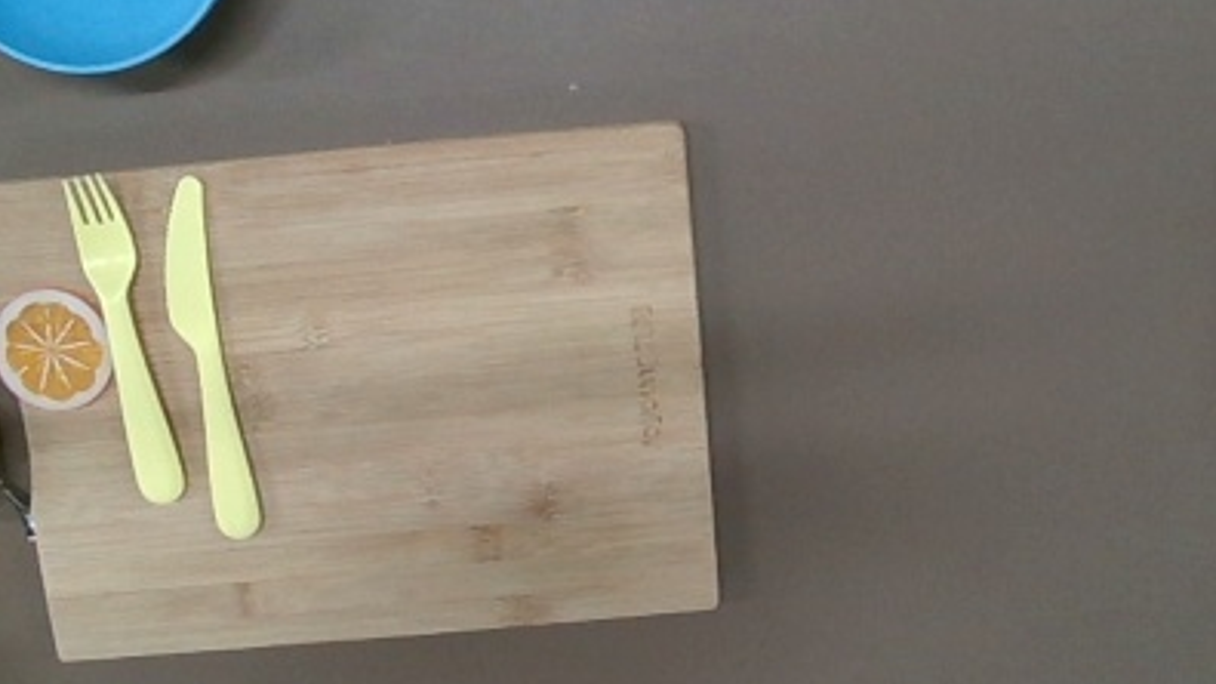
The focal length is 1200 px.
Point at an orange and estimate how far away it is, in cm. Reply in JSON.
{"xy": [50, 343], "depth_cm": 55.5}
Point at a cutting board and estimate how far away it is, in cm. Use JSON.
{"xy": [460, 315], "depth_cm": 55.9}
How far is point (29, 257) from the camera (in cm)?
55.2
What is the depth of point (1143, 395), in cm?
58.0
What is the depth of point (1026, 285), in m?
0.571
